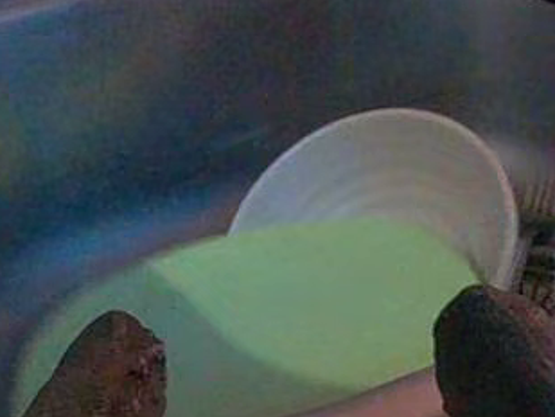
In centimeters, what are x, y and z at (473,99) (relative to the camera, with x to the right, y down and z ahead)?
(14.3, -7.8, 54.8)

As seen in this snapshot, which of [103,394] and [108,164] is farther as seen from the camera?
[108,164]

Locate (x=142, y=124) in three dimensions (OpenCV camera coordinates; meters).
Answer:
(-0.087, -0.053, 0.470)

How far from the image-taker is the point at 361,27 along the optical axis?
0.520 metres

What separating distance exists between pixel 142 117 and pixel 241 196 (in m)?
0.092

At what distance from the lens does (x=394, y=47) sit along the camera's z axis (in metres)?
0.533

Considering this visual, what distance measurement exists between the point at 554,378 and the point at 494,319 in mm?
15

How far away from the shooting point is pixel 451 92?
1.808 ft

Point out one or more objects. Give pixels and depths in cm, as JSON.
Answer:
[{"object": "white bowl", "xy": [385, 186], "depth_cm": 42.0}]

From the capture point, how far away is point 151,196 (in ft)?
1.606

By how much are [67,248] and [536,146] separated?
33.4 centimetres

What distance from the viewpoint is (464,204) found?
0.387m

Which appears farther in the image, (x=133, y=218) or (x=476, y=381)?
(x=133, y=218)

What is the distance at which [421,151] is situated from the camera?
41.2cm

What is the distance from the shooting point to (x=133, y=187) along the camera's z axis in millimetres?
481

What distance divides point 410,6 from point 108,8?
211mm

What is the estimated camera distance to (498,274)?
0.338 metres

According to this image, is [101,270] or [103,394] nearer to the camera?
[103,394]
